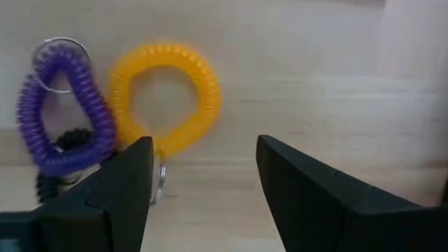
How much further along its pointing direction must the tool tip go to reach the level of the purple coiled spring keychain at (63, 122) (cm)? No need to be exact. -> 3 centimeters along the approach axis.
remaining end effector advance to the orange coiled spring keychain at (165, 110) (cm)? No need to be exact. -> 3 centimeters or so.
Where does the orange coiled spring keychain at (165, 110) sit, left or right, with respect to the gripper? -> Left for the orange coiled spring keychain at (165, 110).
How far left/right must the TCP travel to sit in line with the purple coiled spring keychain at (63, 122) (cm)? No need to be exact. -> That's 7 centimeters to the left.
